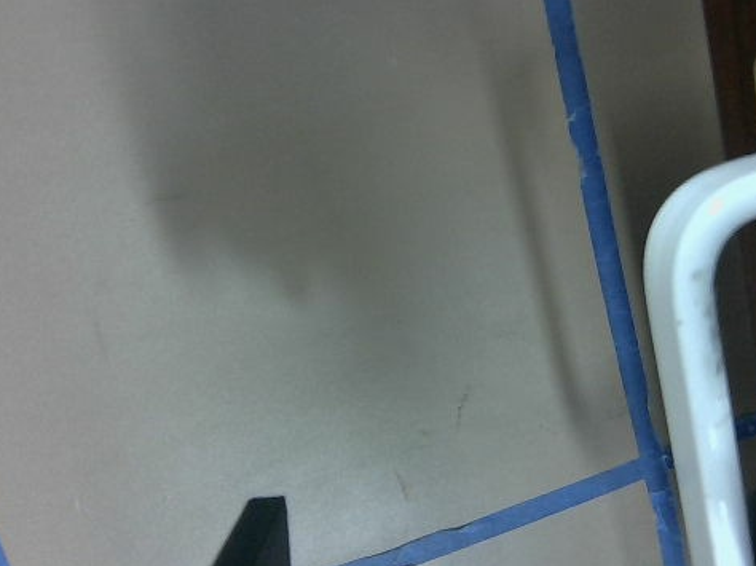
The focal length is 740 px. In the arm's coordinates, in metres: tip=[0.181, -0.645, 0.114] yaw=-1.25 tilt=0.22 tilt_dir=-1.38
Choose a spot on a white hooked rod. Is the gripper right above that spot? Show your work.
White hooked rod: at (705, 335)
Going straight down, the gripper lands at: (418, 356)
Offset right in the image ≈ 0.052 m
Offset up in the image ≈ 0.032 m
Image right, in the arm's axes = (cos(yaw), sin(yaw)) = (cos(-1.25), sin(-1.25)) = (0.315, -0.949)
Image up, in the arm's axes = (-sin(yaw), cos(yaw)) = (0.949, 0.315)
Move = offset right × image right + offset up × image up = 0.052 × (0.315, -0.949) + 0.032 × (0.949, 0.315) = (0.047, -0.039) m
Goal = tip + move = (0.181, -0.645) + (0.047, -0.039) = (0.228, -0.684) m
Distance to move = √(0.047² + (-0.039)²) = 0.061 m
Lined up (within 0.02 m)? 0.061 ≥ 0.02, so no
